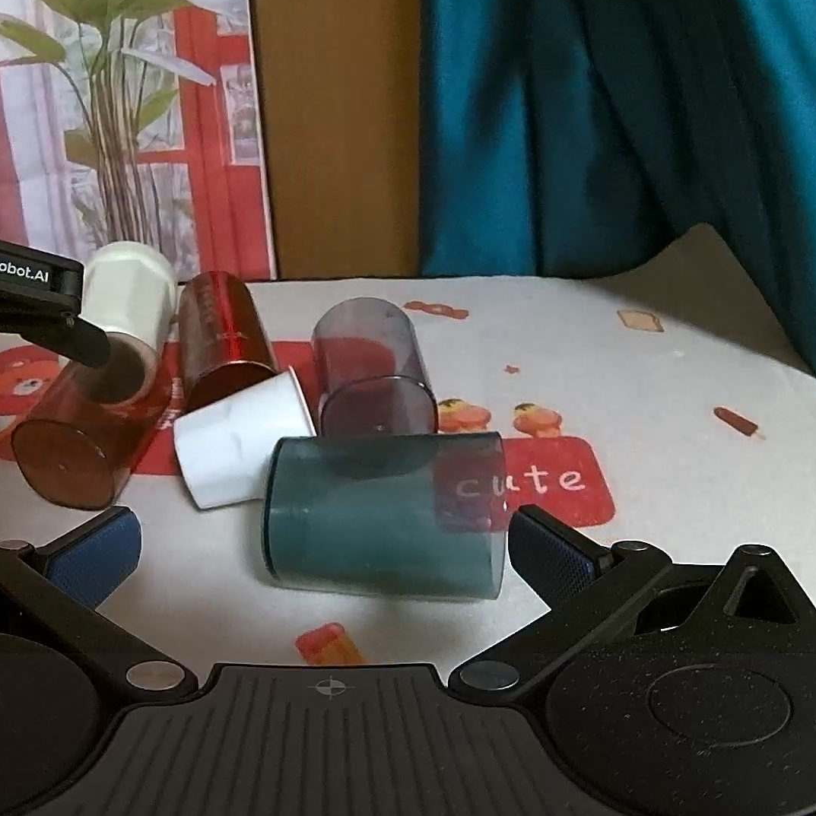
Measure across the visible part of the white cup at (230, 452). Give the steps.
Physical size ≈ 6.9 cm
Opposite edges: (182, 474), (311, 417)
Size in pixels = sqrt((311 - 182)^2 + (474 - 417)^2) = 141 px
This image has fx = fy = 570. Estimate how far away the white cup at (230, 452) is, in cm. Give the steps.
Distance = focal length * physical size / size in pixels = 570 * 6.9 / 141 = 27.9 cm
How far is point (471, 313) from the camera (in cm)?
49.1
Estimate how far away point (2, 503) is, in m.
0.30
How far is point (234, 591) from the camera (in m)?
0.24
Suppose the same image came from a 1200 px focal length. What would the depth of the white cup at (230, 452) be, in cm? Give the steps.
Distance = focal length * physical size / size in pixels = 1200 * 6.9 / 141 = 58.7 cm
